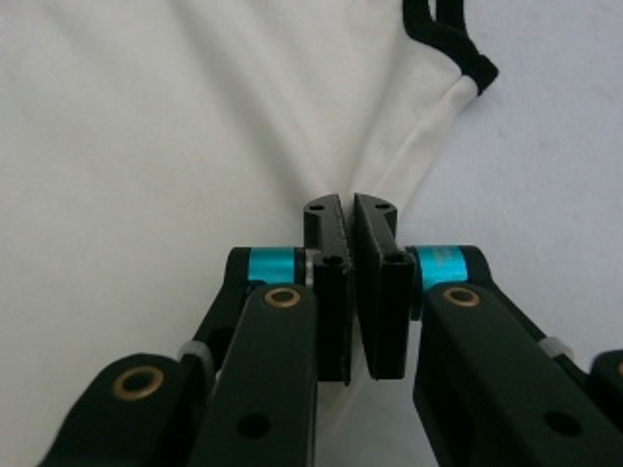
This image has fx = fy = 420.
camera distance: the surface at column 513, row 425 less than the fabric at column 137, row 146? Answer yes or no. Yes.
